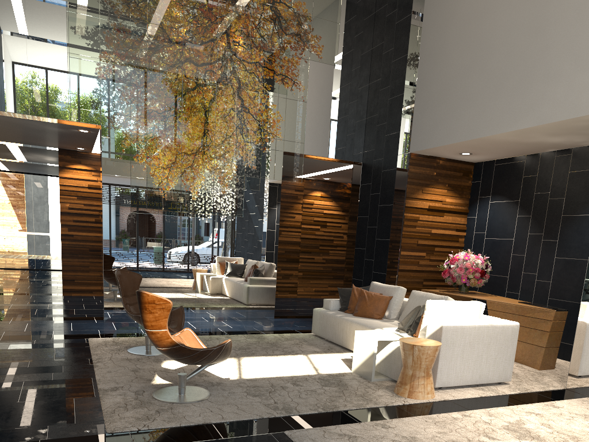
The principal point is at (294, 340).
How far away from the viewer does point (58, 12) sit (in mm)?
6555

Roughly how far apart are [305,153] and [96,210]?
4.43 m

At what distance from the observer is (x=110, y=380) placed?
459cm

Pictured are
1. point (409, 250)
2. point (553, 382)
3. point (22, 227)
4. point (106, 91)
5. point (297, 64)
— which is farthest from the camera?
point (22, 227)

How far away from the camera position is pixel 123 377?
4.70m

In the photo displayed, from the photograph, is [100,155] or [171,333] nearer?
[171,333]

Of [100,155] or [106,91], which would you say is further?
[100,155]

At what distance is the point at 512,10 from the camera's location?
581cm

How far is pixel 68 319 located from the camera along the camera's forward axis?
745 cm

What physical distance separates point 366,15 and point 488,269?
15.6 ft

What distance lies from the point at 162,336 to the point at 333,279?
8.85 meters

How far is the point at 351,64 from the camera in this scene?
8360mm

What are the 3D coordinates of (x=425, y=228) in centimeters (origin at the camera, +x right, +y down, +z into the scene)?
(211, -180, 800)

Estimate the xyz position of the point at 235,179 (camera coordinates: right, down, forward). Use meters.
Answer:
(-0.84, -2.28, 7.05)

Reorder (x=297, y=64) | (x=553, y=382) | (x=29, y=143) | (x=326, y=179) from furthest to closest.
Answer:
(x=326, y=179)
(x=29, y=143)
(x=297, y=64)
(x=553, y=382)

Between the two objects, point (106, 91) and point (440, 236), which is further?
point (440, 236)

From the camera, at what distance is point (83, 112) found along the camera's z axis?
22.7 feet

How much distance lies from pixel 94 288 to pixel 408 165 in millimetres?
6566

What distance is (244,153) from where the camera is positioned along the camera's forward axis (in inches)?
276

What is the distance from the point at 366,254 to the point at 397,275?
3.35 feet

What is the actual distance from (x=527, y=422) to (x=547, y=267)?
362cm

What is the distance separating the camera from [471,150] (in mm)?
7149

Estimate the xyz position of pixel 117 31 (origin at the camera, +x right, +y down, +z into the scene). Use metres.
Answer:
(-2.18, -3.79, 6.08)
